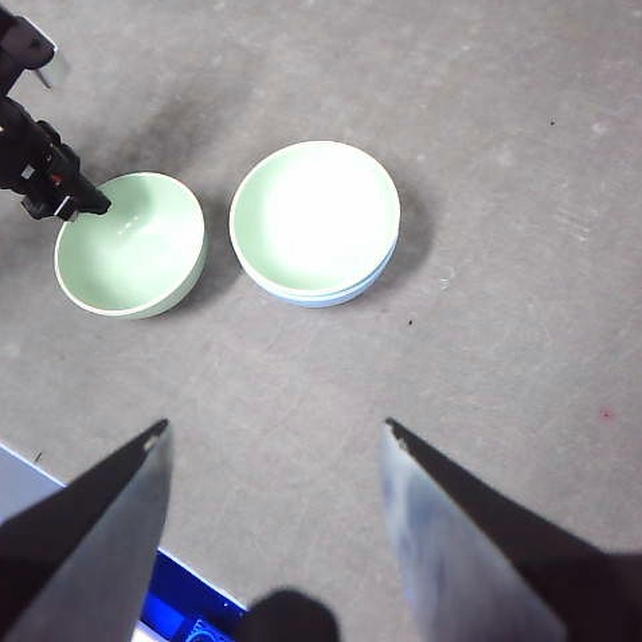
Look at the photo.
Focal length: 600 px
### How far from the tips of my gripper is the top bowl at (313, 224)?
17.0 inches

